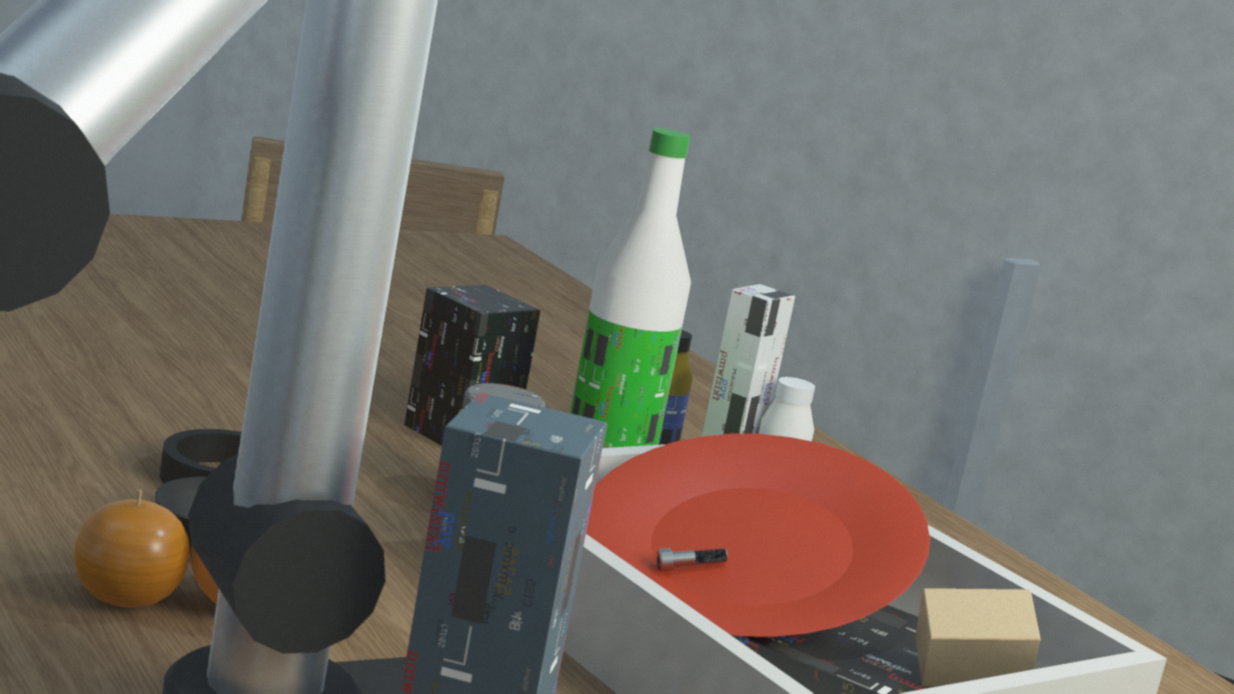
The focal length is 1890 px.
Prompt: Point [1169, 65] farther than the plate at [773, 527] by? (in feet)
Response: 8.1 ft

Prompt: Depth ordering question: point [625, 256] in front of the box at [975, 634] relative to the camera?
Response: Nope

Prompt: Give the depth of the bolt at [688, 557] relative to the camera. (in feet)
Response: 4.2 ft

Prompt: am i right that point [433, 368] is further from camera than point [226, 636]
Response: Yep

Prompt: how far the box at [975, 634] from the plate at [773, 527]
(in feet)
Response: 0.7 ft

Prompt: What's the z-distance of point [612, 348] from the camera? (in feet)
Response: 4.9 ft

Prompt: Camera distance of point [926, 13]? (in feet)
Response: 13.4 ft

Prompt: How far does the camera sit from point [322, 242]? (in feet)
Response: 3.1 ft

